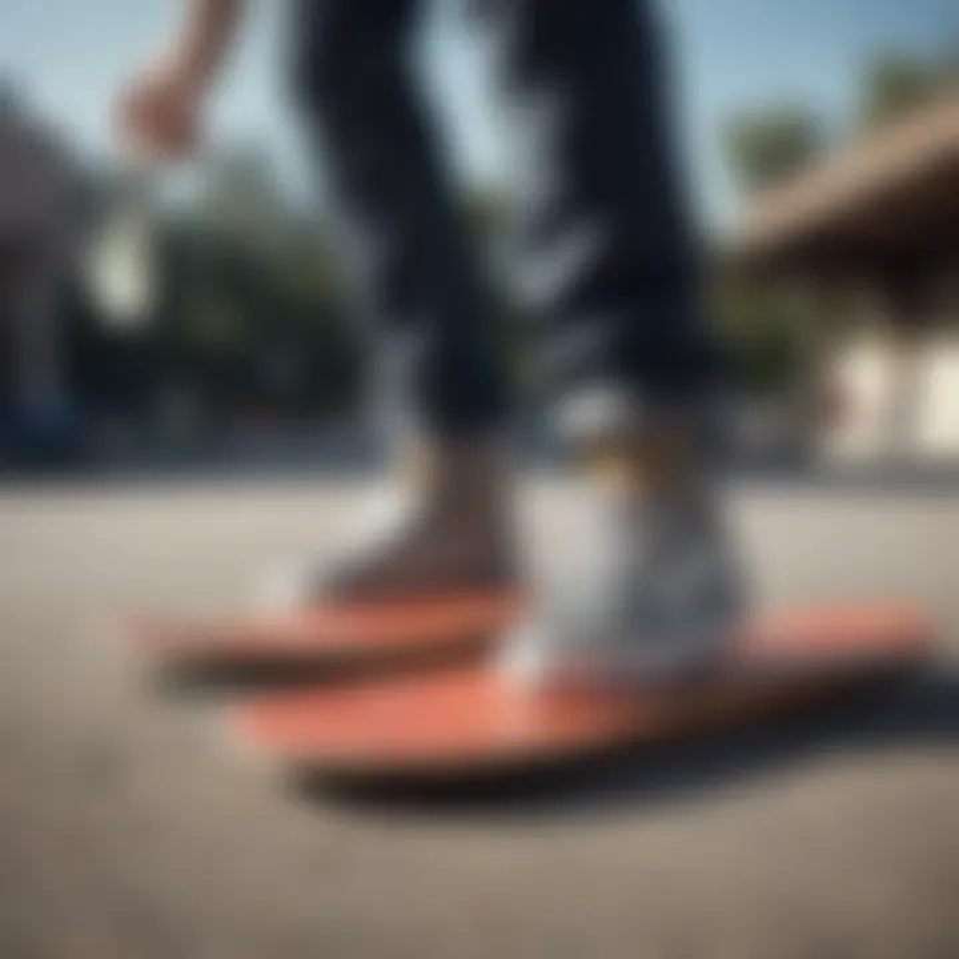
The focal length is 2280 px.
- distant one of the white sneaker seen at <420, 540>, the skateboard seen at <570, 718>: The white sneaker.
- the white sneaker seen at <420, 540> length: 28.4 cm.
